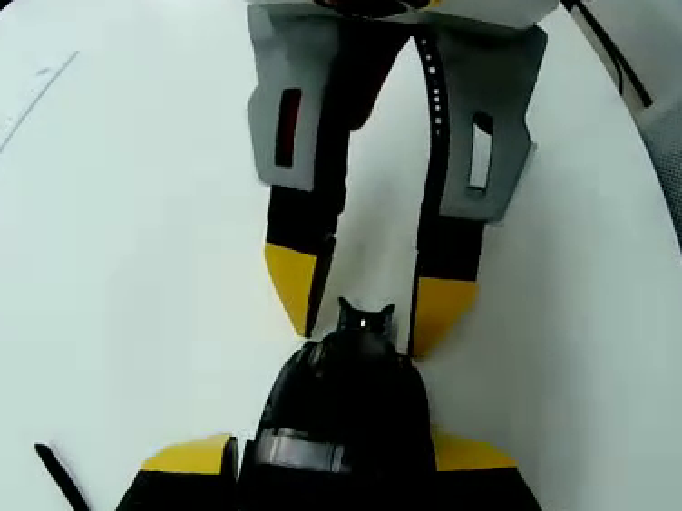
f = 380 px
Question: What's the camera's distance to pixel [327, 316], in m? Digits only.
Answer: 0.18

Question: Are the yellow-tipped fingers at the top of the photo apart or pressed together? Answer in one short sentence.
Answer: They are apart, with a gap between them.

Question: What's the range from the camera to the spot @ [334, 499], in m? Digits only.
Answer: 0.07

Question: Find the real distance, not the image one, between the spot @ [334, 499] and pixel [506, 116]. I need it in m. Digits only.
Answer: 0.11

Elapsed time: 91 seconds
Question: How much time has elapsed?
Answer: 91 seconds

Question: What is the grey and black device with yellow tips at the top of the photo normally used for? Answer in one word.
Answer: Gripping

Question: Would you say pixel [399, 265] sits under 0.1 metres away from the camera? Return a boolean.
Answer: false

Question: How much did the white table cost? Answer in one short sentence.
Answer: I can't tell the table's price from the photo.

